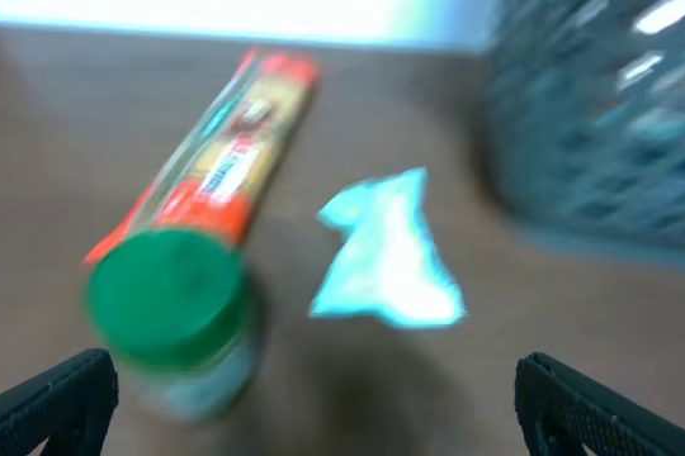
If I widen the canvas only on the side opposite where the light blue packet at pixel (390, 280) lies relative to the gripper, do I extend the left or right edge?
left
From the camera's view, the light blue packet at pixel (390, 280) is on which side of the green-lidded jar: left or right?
right
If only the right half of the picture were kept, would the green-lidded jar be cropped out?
yes
